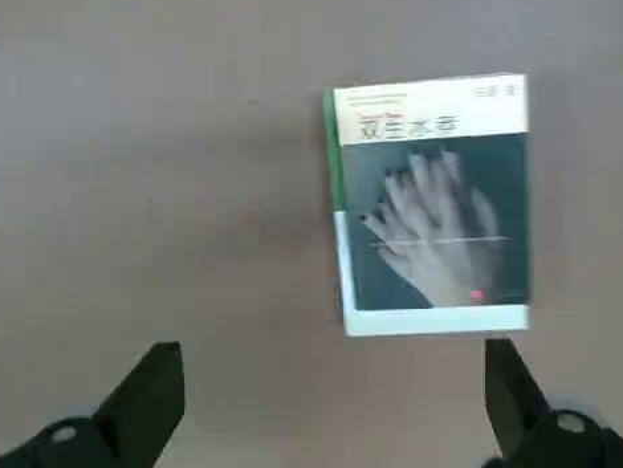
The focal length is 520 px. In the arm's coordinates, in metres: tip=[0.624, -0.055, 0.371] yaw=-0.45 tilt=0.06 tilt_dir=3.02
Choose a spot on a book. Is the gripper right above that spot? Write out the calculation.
Book: pixel (427, 154)
Where the gripper would land: (376, 176)
Gap right in the image ≈ 0.046 m
Gap up in the image ≈ 0.020 m
Image right, in the arm's axes = (cos(yaw), sin(yaw)) = (cos(-0.45), sin(-0.45)) = (0.900, -0.435)
Image up, in the arm's axes = (-sin(yaw), cos(yaw)) = (0.435, 0.900)
Move = gap right · image right + gap up · image up = 0.046 · (0.900, -0.435) + 0.020 · (0.435, 0.900) = (0.050, -0.002) m
Goal = tip + move = (0.624, -0.055) + (0.050, -0.002) = (0.674, -0.057) m
Length of the move = √(0.050² + (-0.002)²) = 0.050 m
Lined up (within 0.02 m)? 0.050 ≥ 0.02, so no
